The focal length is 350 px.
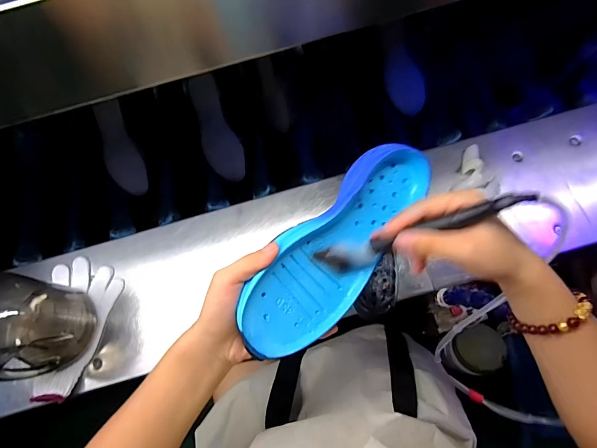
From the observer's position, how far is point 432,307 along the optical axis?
60.0 centimetres

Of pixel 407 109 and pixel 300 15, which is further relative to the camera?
pixel 407 109

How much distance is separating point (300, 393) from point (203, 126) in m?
0.509

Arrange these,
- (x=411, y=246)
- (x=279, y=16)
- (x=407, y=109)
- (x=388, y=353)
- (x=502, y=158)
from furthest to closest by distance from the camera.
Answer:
(x=407, y=109)
(x=502, y=158)
(x=388, y=353)
(x=279, y=16)
(x=411, y=246)

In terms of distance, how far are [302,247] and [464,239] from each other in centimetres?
13.3

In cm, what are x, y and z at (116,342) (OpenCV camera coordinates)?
(-30.6, 19.9, 58.4)

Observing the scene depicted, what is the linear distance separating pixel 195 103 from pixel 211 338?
0.534m

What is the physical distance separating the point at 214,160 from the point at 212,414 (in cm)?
44.8

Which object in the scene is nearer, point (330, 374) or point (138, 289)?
point (330, 374)

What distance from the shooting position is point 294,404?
1.459 ft

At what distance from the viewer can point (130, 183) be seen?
68.7 cm

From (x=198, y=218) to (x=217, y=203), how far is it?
0.061m

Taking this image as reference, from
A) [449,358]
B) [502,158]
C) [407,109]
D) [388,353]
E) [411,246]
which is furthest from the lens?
[407,109]

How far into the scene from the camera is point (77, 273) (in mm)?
600

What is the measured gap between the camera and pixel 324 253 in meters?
0.313

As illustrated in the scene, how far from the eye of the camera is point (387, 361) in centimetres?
49.1

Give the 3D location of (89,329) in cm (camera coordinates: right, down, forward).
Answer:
(-32.7, 16.4, 54.4)

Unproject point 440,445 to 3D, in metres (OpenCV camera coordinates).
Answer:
(0.138, 0.216, 0.338)

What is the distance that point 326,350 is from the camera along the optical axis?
20.62 inches

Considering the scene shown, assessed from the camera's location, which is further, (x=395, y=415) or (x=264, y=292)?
(x=395, y=415)

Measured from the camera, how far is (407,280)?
561mm

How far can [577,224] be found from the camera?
0.586 m

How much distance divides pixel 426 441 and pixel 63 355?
51.9 centimetres
